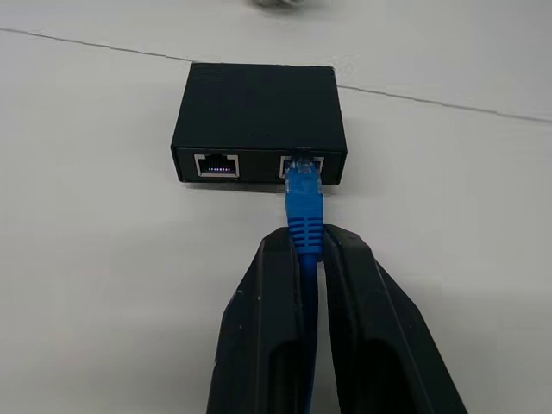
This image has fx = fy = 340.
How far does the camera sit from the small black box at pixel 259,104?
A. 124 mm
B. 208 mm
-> A. 124 mm
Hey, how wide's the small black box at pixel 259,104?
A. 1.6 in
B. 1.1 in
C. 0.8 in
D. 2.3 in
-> D. 2.3 in
